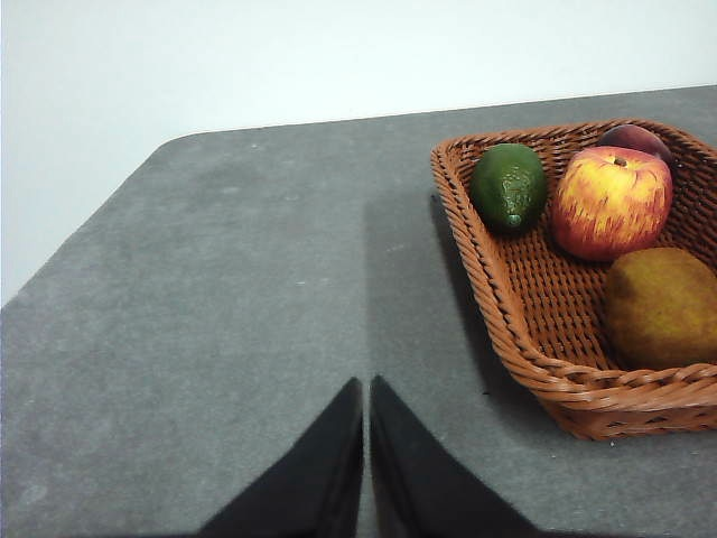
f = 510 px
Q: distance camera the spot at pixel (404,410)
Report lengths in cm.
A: 10.3 centimeters.
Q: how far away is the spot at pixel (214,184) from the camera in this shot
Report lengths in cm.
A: 55.2 centimeters.
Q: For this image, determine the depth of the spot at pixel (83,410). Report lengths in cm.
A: 28.5 centimeters.
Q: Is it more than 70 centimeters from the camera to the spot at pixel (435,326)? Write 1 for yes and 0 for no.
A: 0
